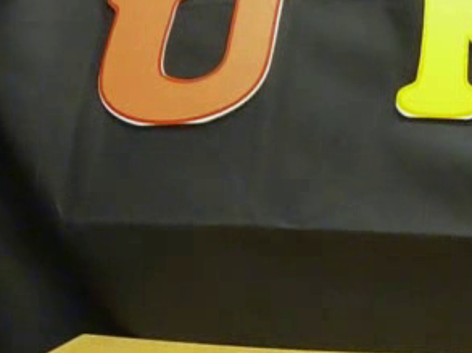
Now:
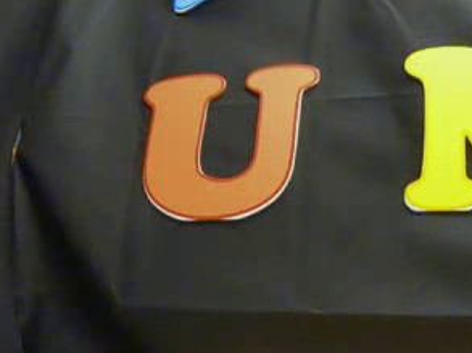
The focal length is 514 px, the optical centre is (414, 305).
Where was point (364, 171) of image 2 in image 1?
[351, 74]
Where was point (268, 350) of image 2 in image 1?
[231, 275]
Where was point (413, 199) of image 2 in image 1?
[405, 103]
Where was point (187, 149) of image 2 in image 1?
[150, 50]
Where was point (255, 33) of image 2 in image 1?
out of view
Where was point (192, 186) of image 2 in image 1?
[153, 88]
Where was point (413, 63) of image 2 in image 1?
out of view
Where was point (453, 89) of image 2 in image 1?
out of view
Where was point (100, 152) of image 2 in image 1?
[56, 56]
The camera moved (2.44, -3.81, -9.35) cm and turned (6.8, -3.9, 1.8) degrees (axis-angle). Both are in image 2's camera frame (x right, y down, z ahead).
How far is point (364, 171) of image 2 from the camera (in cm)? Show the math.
Match in image 1: (351, 74)
Lens distortion: too large to triangulate
Estimated depth ~ 72.2 cm
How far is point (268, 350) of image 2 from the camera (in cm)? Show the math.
Match in image 1: (231, 275)
Lens distortion: too large to triangulate
Estimated depth ~ 73.9 cm
